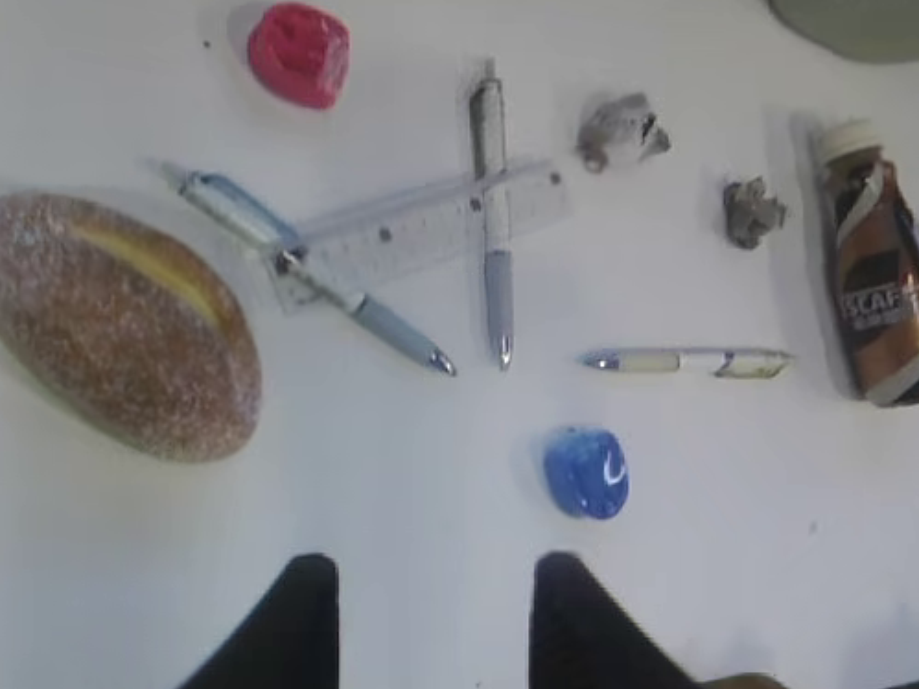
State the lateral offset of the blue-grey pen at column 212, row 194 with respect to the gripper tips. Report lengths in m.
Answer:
0.085m left
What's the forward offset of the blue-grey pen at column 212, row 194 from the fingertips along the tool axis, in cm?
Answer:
~25.3cm
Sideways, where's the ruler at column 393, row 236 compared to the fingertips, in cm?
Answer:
1.6cm left
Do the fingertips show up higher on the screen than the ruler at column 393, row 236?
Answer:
no
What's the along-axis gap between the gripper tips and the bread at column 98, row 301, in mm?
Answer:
~161mm
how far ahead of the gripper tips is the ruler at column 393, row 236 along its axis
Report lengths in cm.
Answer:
~28.0cm
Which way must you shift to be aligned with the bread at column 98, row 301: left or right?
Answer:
left
